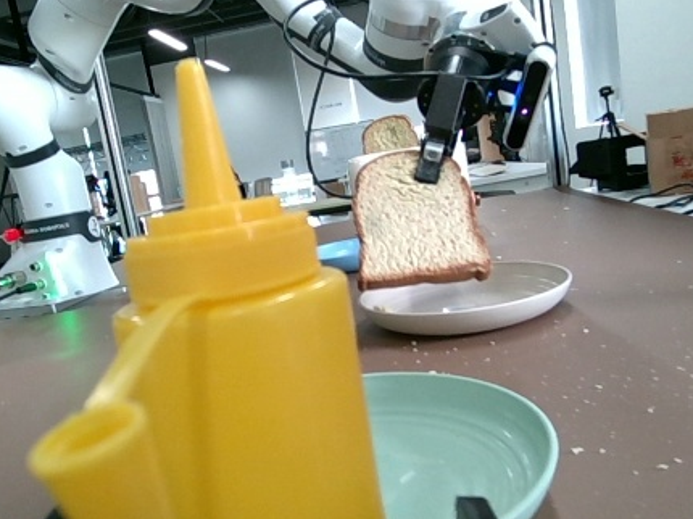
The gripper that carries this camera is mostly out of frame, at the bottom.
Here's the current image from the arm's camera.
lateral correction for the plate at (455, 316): right
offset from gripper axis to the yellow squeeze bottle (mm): 8 left, then 37 up
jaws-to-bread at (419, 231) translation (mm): 101 right, then 60 up, then 416 forward
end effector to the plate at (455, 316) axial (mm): 335
